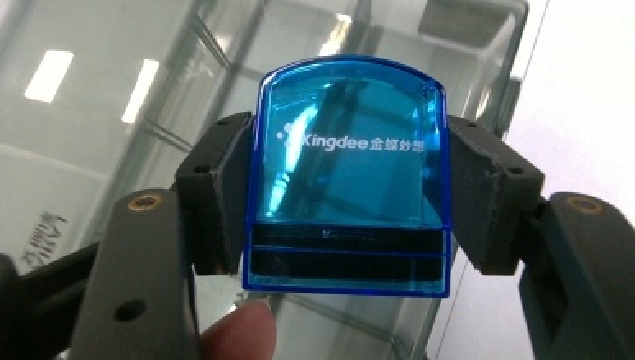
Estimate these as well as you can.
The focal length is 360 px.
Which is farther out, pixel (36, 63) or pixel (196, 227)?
Pixel (36, 63), by depth.
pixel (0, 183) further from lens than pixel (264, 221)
yes
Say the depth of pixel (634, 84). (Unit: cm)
It's about 17.0 cm away.
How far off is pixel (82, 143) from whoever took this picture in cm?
Pixel (82, 143) sits about 18.7 cm away.
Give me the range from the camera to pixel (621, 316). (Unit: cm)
Its depth is about 4.8 cm.
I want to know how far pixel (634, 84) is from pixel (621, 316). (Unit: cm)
I'd say 17.9 cm.
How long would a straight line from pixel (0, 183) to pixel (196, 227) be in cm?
About 17.6 cm.
